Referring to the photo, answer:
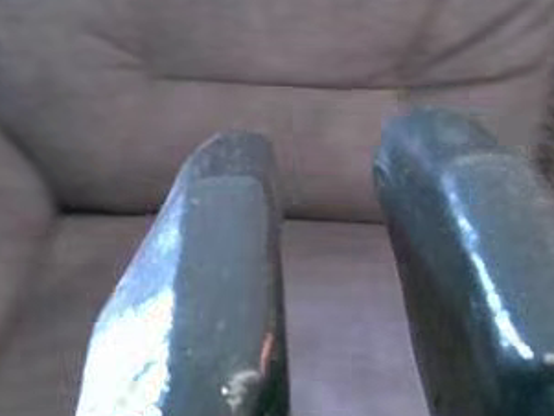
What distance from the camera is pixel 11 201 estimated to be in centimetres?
60.2

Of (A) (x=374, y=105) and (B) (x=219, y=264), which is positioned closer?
(B) (x=219, y=264)

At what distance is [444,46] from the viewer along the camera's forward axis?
644 mm

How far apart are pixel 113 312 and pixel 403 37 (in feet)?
1.986

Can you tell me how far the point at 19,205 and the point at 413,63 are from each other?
35.9 cm

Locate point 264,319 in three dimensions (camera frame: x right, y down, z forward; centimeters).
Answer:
(-0.1, 0.9, 6.0)

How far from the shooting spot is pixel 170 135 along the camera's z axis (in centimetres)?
63.7

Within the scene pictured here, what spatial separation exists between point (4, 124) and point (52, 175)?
0.061 m

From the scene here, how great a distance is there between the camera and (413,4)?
629mm

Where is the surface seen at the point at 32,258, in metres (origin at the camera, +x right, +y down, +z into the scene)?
(-0.203, 0.041, 0.604)

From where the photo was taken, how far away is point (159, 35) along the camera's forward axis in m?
0.612

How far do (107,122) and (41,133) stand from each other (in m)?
0.059

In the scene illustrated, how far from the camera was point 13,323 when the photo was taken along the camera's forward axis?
55.1 centimetres

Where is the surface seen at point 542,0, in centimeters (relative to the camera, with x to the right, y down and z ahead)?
(23.0, -18.1, 64.6)

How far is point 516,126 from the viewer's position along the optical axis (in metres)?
0.677

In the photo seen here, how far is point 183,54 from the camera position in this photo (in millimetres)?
619

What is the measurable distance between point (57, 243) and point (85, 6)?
0.205m

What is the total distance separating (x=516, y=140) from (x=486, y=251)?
2.146 feet

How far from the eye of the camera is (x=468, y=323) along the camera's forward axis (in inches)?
2.48

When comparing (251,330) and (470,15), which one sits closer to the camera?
(251,330)
